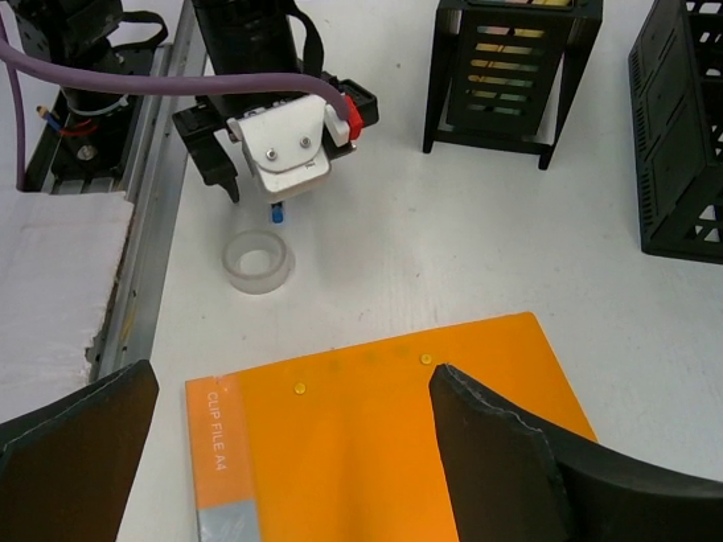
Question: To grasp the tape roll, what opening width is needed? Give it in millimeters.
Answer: 55

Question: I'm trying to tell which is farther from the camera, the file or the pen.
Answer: pen

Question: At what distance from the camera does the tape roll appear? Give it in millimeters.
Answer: 390

